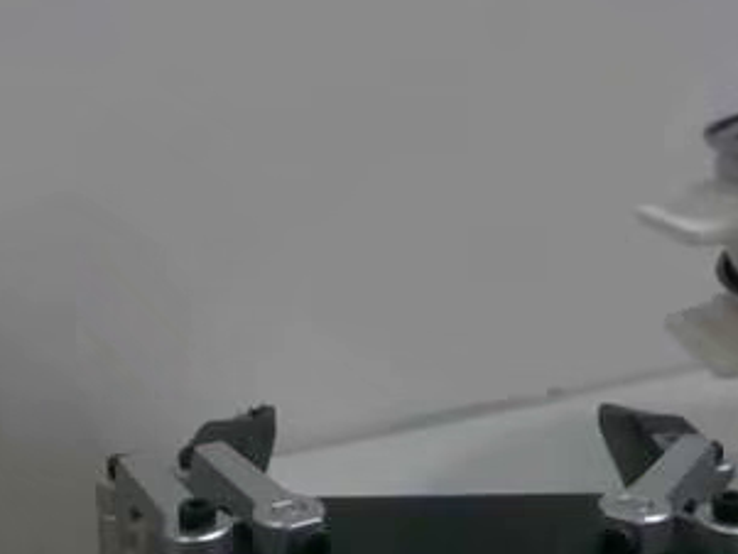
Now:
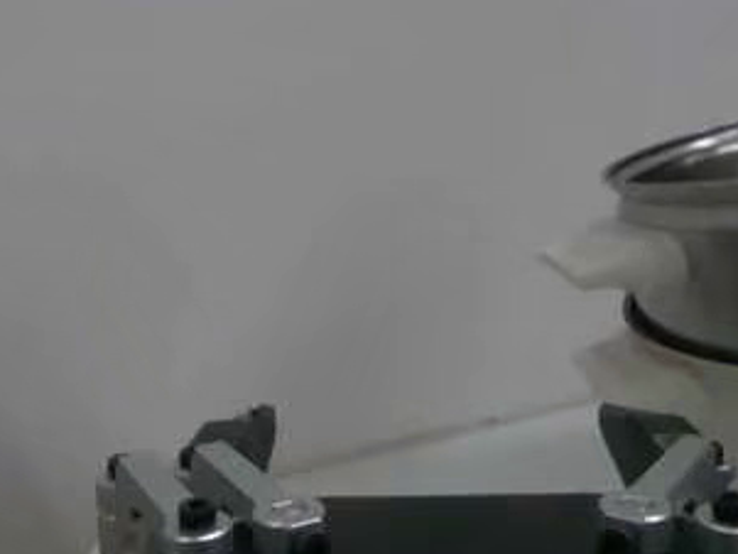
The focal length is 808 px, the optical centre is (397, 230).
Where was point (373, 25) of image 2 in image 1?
out of view
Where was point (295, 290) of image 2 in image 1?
[362, 255]
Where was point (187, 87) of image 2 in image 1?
[259, 48]
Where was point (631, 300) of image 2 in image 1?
[726, 264]
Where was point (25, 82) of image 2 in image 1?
[100, 41]
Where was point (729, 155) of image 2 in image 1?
out of view
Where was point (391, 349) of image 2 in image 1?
[456, 317]
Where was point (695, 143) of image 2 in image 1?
out of view
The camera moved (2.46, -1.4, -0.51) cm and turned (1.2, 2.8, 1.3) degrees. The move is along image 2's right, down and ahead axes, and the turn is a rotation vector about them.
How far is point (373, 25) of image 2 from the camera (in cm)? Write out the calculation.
Match in image 1: out of view, so can't triangulate
Depth ≈ 64.4 cm
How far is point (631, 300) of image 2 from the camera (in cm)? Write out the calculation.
Match in image 1: (726, 264)
Lens distortion: small
With the camera's turn undone = (726, 264) rotated by (-1.2, -2.8, -1.3) degrees = (682, 273)
Parallax in x = 682 - 631 = 51 px
Pixels from centre = 682 - 397 = 285 px
Depth = (focal length * move right - pixels from centre * move ahead) / parallax = (808 * 2.46 - 285 * (-0.51)) / 51 = (1987.68 - (-145.35)) / 51 = 2133.03 / 51 = 41.8 cm
